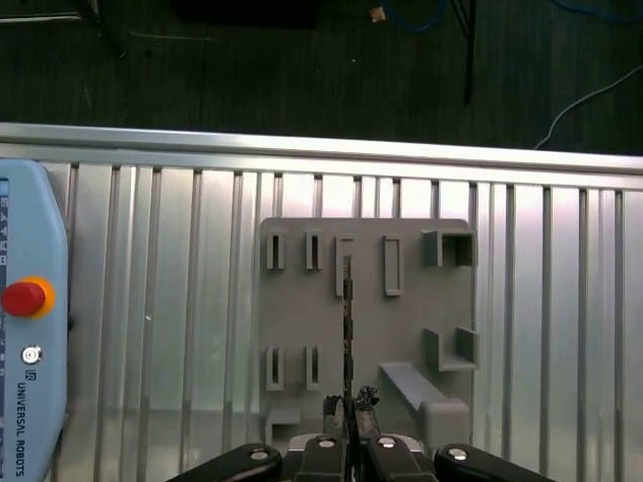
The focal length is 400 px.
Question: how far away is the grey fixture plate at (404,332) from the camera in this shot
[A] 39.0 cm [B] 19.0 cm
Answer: [A] 39.0 cm

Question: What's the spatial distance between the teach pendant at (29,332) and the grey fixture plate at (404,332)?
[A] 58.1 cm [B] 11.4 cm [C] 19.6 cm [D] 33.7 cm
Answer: [D] 33.7 cm

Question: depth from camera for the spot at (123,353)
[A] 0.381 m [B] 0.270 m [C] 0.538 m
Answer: [A] 0.381 m

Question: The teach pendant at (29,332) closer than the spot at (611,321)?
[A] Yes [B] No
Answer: [A] Yes

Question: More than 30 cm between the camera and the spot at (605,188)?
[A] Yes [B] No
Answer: [A] Yes

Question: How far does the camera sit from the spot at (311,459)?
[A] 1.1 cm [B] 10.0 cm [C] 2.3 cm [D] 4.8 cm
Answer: [B] 10.0 cm

